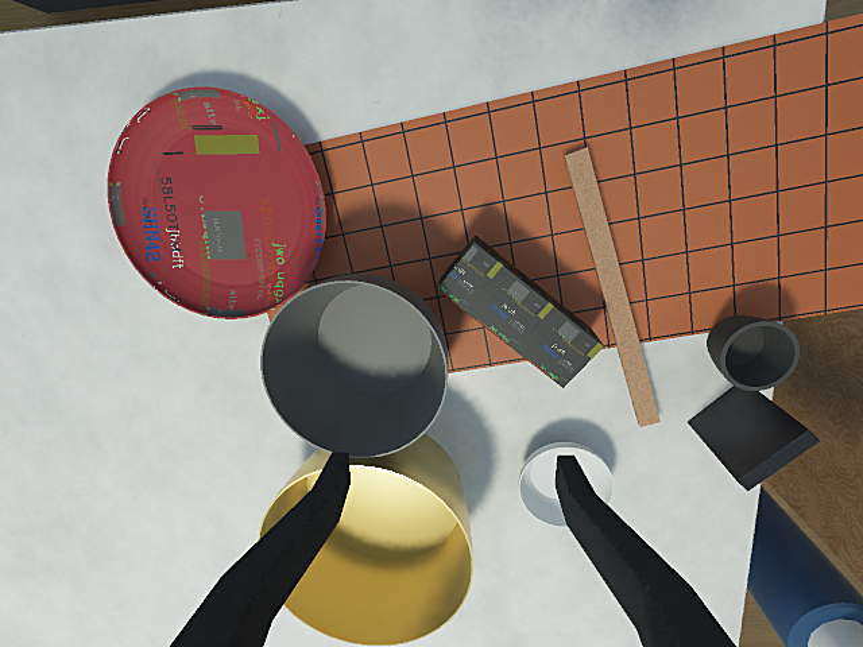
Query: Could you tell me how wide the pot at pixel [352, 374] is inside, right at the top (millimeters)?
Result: 140
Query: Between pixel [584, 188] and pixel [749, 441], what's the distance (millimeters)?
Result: 232
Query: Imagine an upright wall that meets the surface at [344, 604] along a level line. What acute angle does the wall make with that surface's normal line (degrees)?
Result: 84
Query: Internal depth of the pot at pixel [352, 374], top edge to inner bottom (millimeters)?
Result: 80
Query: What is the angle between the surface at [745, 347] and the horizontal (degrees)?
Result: 0
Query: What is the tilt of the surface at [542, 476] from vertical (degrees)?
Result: 90
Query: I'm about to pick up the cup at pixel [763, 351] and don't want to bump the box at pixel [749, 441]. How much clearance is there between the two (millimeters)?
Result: 9
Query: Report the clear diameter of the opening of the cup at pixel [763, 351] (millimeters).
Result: 50
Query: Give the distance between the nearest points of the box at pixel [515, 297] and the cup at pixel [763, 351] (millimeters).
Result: 91
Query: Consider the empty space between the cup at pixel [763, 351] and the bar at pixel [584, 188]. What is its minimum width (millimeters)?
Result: 51
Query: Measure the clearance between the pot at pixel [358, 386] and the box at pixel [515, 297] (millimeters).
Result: 14
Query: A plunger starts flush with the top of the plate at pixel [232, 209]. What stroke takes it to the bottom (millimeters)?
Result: 18
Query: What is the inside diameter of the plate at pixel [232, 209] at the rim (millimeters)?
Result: 184
